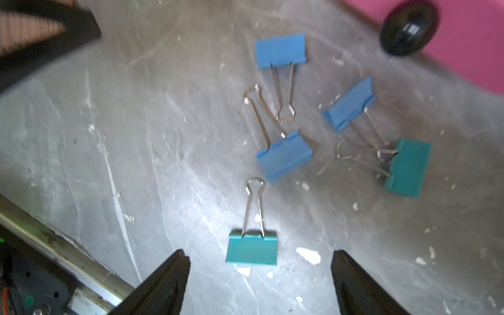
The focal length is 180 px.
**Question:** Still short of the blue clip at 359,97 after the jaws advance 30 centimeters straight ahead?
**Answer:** No

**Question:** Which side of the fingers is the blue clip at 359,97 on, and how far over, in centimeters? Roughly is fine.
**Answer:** 10 centimeters right

